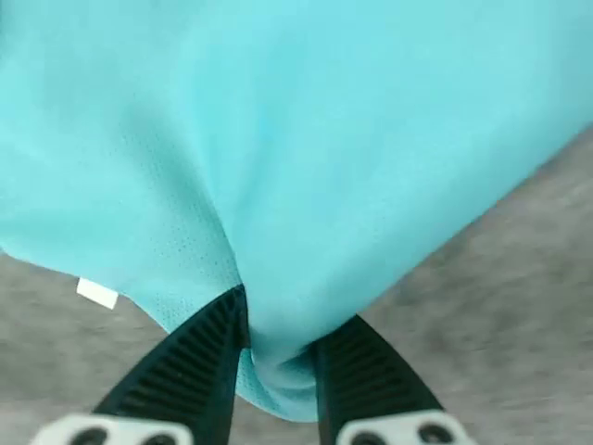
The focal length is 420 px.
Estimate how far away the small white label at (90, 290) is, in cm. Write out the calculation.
Physical size ≈ 1.8 cm
Edges: (77, 284), (116, 302)
Apparent size = sqrt((116 - 77)^2 + (302 - 284)^2) = 43 px
Distance = focal length * physical size / apparent size = 420 * 1.8 / 43 = 17.6 cm
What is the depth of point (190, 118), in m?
0.129
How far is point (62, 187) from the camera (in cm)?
14.5
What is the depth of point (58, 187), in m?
0.145
